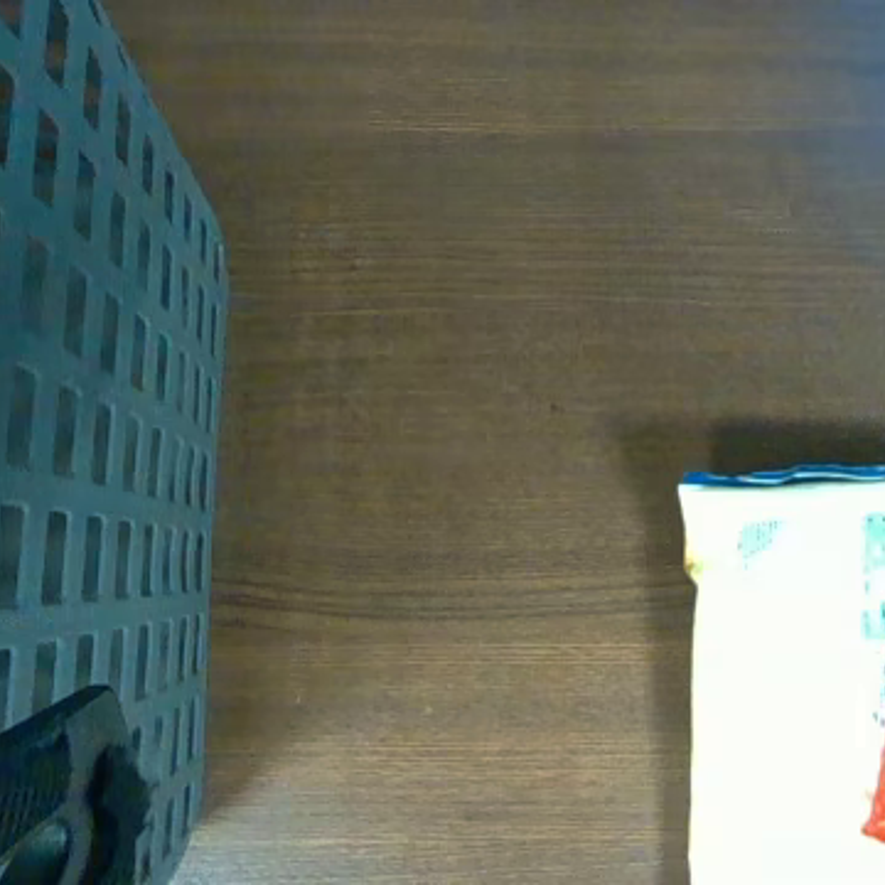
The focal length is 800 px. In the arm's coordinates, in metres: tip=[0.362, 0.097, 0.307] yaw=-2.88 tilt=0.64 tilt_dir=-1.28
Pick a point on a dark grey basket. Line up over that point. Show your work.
Dark grey basket: at (20, 247)
Where the gripper would land: (538, 626)
Gap right in the image ~ -0.139 m
Gap up in the image ~ 0.106 m
Image right, in the arm's axes = (cos(yaw), sin(yaw)) = (cos(-2.88), sin(-2.88)) = (-0.966, -0.259)
Image up, in the arm's axes = (-sin(yaw), cos(yaw)) = (0.259, -0.966)
Move = gap right * image right + gap up * image up = -0.139 * (-0.966, -0.259) + 0.106 * (0.259, -0.966) = (0.162, -0.066) m
New position = tip + move = (0.362, 0.097) + (0.162, -0.066) = (0.524, 0.031) m
Distance to move = sqrt(0.162**2 + (-0.066)**2) = 0.175 m
Lined up already (within 0.02 m)? 0.175 >= 0.02, so no
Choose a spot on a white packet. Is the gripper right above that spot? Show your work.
White packet: at (807, 532)
Where the gripper would land: (538, 626)
Gap right in the image ~ 0.130 m
Gap up in the image ~ 0.047 m
Image right, in the arm's axes = (cos(yaw), sin(yaw)) = (cos(-2.88), sin(-2.88)) = (-0.966, -0.259)
Image up, in the arm's axes = (-sin(yaw), cos(yaw)) = (0.259, -0.966)
Move = gap right * image right + gap up * image up = 0.130 * (-0.966, -0.259) + 0.047 * (0.259, -0.966) = (-0.113, -0.079) m
New position = tip + move = (0.362, 0.097) + (-0.113, -0.079) = (0.249, 0.018) m
Distance to move = sqrt((-0.113)**2 + (-0.079)**2) = 0.138 m
Lined up (within 0.02 m)? 0.138 >= 0.02, so no
